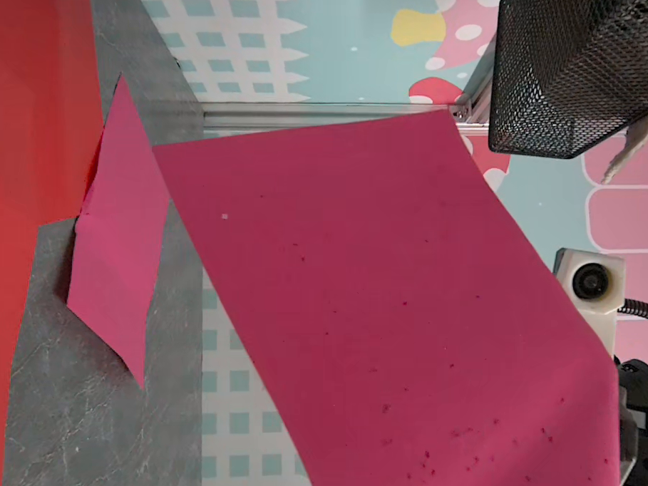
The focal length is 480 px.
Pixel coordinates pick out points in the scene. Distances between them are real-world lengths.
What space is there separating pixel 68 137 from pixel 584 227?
762 millimetres

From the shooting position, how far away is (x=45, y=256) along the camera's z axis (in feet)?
0.97

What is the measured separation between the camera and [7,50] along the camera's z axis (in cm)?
26.6

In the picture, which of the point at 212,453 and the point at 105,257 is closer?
the point at 105,257

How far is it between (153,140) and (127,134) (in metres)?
0.07

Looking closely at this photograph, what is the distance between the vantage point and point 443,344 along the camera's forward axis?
161 mm

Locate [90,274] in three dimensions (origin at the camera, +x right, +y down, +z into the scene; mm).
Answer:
(-162, 22, 345)

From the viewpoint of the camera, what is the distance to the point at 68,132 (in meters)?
0.33

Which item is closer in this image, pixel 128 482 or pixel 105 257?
pixel 105 257

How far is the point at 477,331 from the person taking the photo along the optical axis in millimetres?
165

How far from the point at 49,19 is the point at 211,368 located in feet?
1.77

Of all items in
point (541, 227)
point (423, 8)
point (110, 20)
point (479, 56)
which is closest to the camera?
point (110, 20)

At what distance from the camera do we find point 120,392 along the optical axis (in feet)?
1.31

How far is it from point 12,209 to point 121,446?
218 millimetres

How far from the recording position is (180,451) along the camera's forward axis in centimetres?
55.6

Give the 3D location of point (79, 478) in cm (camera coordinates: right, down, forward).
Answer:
(-16.4, 15.0, 32.5)

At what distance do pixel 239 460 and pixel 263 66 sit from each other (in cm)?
54.3

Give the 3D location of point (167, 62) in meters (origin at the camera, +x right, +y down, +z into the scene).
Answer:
(-0.171, -0.186, 0.555)

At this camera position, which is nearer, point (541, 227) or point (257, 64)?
point (257, 64)

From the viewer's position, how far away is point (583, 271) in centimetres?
27.3

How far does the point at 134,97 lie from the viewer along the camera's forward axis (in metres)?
0.45

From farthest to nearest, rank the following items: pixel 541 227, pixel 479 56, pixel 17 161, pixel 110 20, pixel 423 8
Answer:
pixel 541 227 > pixel 479 56 > pixel 423 8 > pixel 110 20 > pixel 17 161

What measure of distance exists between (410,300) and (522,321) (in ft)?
0.14
